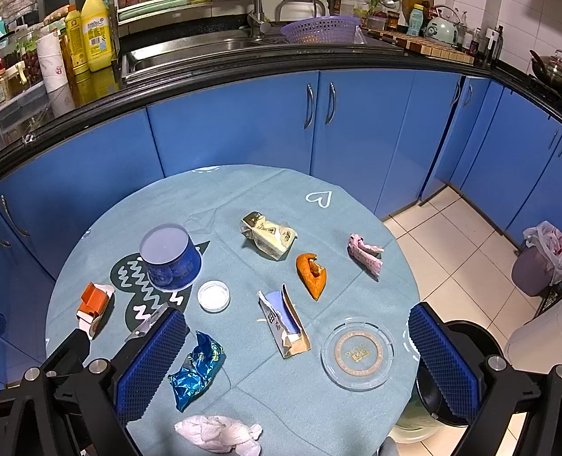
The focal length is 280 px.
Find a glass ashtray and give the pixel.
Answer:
[358,354]

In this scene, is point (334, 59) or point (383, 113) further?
point (383, 113)

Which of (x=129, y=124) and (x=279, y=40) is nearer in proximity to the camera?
(x=129, y=124)

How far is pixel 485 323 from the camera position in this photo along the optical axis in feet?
2.888

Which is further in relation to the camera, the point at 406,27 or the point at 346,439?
the point at 406,27

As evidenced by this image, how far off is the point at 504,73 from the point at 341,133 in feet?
4.656

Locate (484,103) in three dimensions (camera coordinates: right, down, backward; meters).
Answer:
(1.040, -0.649, -1.025)

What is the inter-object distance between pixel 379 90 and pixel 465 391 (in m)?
0.779

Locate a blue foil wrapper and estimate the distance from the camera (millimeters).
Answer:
(198, 365), 257 millimeters

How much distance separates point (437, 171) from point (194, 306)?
1.323 meters

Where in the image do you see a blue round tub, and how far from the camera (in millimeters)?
[170, 258], 319 millimeters

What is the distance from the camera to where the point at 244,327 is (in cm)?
31.3

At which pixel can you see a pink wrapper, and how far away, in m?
(364, 255), 0.352 m

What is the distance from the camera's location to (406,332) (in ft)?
0.987

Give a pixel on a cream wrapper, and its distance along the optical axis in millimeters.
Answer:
(268, 235), 372 millimeters

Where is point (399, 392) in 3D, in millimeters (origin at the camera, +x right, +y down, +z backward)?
(131, 187, -250)

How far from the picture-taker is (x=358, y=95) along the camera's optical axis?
2.108 feet

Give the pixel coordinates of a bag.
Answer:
(556, 246)

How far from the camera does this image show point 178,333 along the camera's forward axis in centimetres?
10.4

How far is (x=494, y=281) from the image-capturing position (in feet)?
3.345

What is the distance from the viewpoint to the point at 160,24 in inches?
26.61

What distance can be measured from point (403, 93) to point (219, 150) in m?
0.587

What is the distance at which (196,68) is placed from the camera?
433 mm
